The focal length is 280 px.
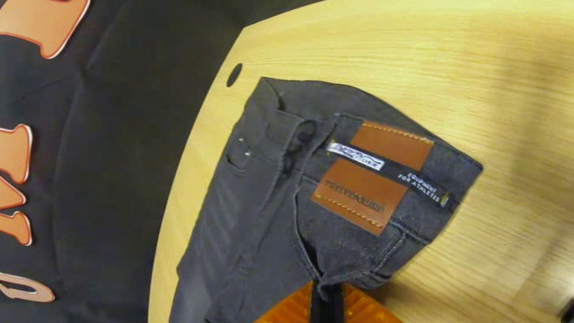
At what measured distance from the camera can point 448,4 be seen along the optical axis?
172 mm

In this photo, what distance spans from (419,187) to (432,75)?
99 mm

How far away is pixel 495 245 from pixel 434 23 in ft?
0.66

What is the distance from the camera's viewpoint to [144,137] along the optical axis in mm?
582

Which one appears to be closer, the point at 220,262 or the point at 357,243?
the point at 357,243

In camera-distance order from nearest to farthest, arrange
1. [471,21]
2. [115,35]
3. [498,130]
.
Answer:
1. [498,130]
2. [471,21]
3. [115,35]

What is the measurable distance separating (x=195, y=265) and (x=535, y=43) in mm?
494

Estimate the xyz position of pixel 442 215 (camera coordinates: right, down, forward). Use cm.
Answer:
(8.8, 3.5, 13.4)

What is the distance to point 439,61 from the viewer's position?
0.17 meters

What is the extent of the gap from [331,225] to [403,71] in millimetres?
148

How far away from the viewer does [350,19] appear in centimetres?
28.1

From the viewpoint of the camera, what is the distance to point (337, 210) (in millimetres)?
184

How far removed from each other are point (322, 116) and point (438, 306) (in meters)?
0.19

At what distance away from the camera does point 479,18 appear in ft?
0.48

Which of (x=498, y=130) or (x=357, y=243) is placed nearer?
(x=498, y=130)

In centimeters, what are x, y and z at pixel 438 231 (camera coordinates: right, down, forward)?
(8.6, 4.5, 13.5)

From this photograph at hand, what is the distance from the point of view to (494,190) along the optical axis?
117mm

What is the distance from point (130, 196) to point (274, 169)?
51.9 centimetres

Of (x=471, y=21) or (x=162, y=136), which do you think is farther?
(x=162, y=136)

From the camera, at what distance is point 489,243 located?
4.34 inches

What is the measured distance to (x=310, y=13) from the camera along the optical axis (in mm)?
371

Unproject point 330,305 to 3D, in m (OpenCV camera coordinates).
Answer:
(0.018, 0.075, 0.109)

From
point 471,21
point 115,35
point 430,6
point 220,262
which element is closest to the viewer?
point 471,21
